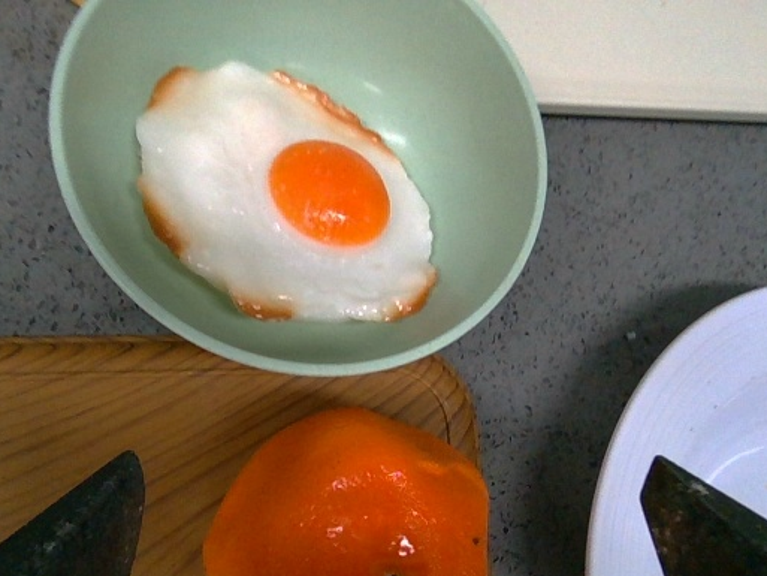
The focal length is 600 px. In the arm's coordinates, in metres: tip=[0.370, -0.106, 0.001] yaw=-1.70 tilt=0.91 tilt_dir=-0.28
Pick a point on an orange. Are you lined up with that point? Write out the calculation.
Orange: pixel (358, 563)
Going straight down, the gripper lands at: (350, 502)
Error right in the image ≈ 0.002 m
Error up in the image ≈ -0.013 m
Image right, in the arm's axes = (cos(yaw), sin(yaw)) = (cos(-1.70), sin(-1.70)) = (-0.129, -0.992)
Image up, in the arm's axes = (-sin(yaw), cos(yaw)) = (0.992, -0.129)
Move = error right × image right + error up × image up = 0.002 × (-0.129, -0.992) + (-0.013) × (0.992, -0.129) = (-0.013, 0.000) m
Target = tip + move = (0.370, -0.106) + (-0.013, 0.000) = (0.357, -0.106) m
Distance to move = √((-0.013)² + 0.000²) = 0.013 m
Lined up (within 0.02 m)? 0.013 < 0.02, so yes
